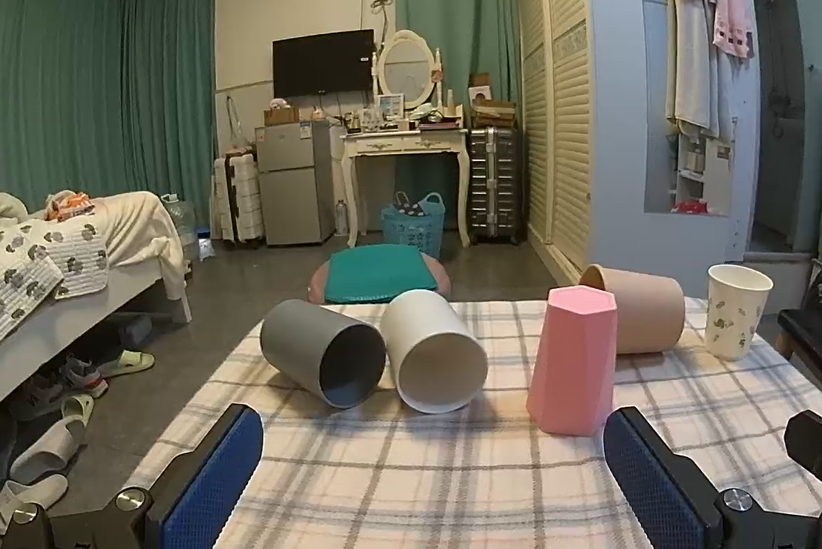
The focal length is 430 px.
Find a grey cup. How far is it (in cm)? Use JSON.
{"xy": [321, 354], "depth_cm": 30.4}
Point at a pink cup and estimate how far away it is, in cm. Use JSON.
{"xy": [572, 376], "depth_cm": 27.6}
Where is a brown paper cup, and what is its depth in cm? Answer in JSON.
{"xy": [650, 303], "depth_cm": 34.8}
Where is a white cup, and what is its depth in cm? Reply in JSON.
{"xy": [739, 291], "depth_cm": 32.5}
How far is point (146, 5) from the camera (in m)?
2.456
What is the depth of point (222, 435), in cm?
8.8
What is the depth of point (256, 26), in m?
2.547
